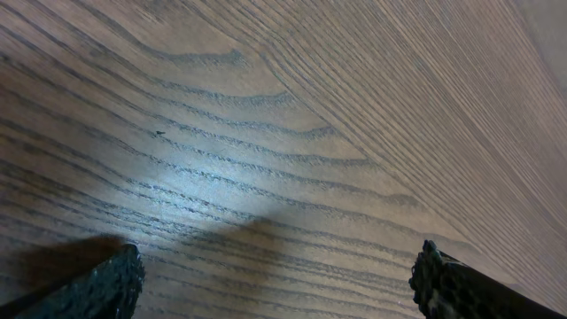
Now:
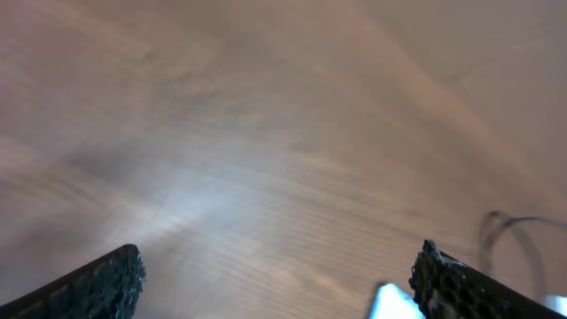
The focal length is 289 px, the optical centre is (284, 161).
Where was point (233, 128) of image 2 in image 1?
[298, 168]
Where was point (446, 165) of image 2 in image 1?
[549, 209]
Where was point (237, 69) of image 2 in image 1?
[312, 48]
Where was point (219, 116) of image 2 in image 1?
[275, 143]
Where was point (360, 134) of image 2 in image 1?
[469, 169]
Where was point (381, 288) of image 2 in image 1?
out of view
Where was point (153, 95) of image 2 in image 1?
[143, 93]
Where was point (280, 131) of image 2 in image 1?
[370, 170]
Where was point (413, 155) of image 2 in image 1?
[520, 198]
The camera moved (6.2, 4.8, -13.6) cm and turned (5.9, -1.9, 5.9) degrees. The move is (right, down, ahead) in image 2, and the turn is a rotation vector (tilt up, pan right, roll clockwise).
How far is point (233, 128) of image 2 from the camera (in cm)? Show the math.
Match in image 1: (298, 168)
Lens distortion: small
With the camera's turn undone = (298, 168) rotated by (-5.9, 1.9, -5.9) degrees = (310, 196)
Parallax in x = 310 - 233 = 77 px
Pixels from centre = 310 - 284 = 26 px
Depth = (focal length × move right - pixels from centre × move ahead) / parallax = (289 × 6.2 - 26 × (-13.6)) / 77 = (1791.8 - (-353.6)) / 77 = 2145.4 / 77 = 27.9 cm
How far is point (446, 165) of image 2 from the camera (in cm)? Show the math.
Match in image 1: (549, 209)
Lens distortion: small
With the camera's turn undone = (549, 209) rotated by (-5.9, 1.9, -5.9) degrees = (578, 213)
Parallax in x = 578 - 446 = 132 px
Pixels from centre = 578 - 284 = 294 px
Depth = (focal length × move right - pixels from centre × move ahead) / parallax = (289 × 6.2 - 294 × (-13.6)) / 132 = (1791.8 - (-3998.4)) / 132 = 5790.2 / 132 = 43.9 cm
